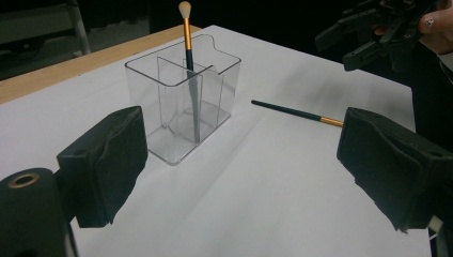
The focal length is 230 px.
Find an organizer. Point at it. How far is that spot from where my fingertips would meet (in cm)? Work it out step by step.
Where the fingertips would meet: at (247, 141), depth ~ 11.2 cm
Organizer: at (184, 97), depth ~ 21.1 cm
Ahead = object depth - fingertip depth = 21.1 - 11.2 = 9.9 cm
Right of the fingertips ~ -4.8 cm
Down from the fingertips ~ -3.4 cm
Distance = sqrt(ahead**2 + right**2 + down**2) = sqrt(9.9**2 + (-4.8)**2 + (-3.4)**2) = 11.5 cm
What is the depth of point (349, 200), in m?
0.248
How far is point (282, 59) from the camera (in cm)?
52.8
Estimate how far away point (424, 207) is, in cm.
6.7
